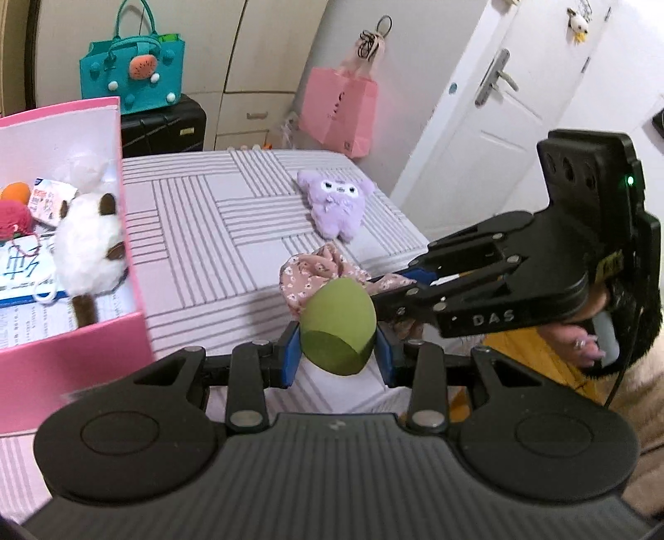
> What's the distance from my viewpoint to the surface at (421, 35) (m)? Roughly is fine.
I'd estimate 0.70 m.
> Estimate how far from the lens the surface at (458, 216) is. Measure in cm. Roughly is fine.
It's roughly 133 cm from the lens.
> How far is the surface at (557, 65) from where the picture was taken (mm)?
The surface at (557, 65) sits about 829 mm away.
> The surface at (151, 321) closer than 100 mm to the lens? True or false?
False.
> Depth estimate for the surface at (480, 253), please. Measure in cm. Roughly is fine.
19 cm or so.
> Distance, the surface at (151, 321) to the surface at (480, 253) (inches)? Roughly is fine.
roughly 10 in
